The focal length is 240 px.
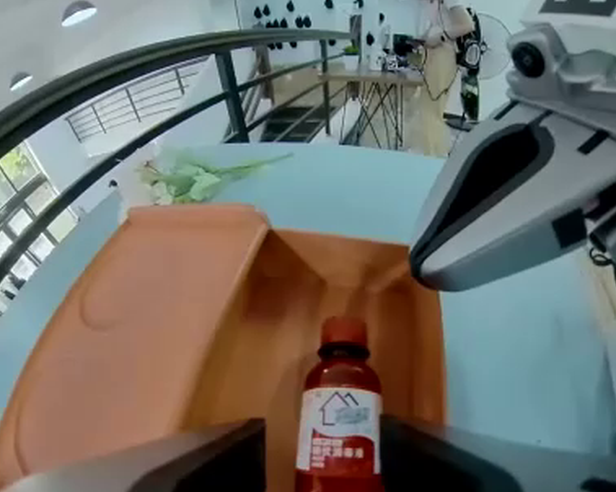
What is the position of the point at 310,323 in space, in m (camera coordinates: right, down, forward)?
(0.002, 0.061, 0.188)

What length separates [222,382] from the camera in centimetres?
14.9

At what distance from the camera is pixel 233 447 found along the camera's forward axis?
0.174 ft

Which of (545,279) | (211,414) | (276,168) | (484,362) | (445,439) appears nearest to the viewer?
(445,439)

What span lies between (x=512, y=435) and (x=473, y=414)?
3.7 cm

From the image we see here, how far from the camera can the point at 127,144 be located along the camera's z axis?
60.1 centimetres

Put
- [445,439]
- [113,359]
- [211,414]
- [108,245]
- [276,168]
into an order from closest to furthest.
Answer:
[445,439] < [113,359] < [211,414] < [108,245] < [276,168]

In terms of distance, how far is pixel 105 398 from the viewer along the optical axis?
0.092 metres

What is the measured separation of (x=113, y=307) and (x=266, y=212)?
214mm

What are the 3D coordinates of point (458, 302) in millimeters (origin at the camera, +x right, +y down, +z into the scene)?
(139, 47, 200)

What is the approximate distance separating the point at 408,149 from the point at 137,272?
2.721 m

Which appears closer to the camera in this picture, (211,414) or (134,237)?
(211,414)

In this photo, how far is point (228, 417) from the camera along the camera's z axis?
133 millimetres

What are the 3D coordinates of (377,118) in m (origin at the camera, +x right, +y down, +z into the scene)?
(0.792, -1.545, 2.826)

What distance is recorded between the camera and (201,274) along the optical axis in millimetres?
152

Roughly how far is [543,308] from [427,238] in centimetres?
20.4

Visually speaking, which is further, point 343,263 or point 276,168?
point 276,168

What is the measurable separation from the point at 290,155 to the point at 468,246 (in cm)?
40.2

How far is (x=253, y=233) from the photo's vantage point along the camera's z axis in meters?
0.175

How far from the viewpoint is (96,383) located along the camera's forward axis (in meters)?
0.098

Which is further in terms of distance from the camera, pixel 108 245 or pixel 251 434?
pixel 108 245

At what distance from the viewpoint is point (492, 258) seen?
84mm

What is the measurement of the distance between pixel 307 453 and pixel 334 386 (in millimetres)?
36
